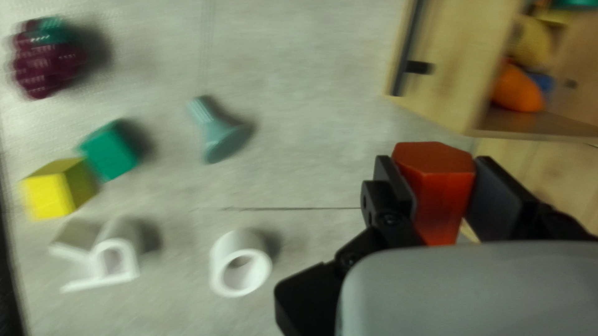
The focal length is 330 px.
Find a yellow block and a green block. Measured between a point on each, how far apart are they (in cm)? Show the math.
Yellow block: at (61, 186), depth ~ 29.0 cm
Green block: at (106, 149), depth ~ 29.1 cm
Offset in the image plane ~ 5.0 cm
Depth offset = 29.1 - 29.0 = 0.1 cm
Distance = sqrt(offset in the image plane**2 + depth offset**2) = sqrt(5.0**2 + 0.1**2) = 5.0 cm
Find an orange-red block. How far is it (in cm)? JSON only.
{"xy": [437, 167], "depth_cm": 14.7}
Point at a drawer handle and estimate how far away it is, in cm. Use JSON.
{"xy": [410, 67], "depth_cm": 28.4}
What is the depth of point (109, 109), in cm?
30.8
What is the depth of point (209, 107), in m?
0.329
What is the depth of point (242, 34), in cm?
31.1
